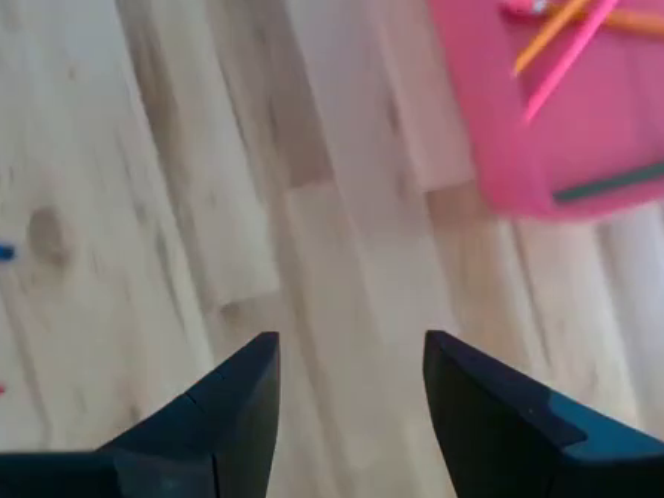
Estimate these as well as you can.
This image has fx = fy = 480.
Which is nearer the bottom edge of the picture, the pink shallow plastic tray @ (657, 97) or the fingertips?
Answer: the fingertips
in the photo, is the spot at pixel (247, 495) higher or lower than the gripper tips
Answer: lower
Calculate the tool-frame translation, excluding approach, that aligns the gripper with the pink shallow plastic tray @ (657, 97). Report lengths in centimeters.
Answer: right: 18.9 / up: 5.2
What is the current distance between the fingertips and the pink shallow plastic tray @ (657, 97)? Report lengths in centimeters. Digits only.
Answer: 27.9
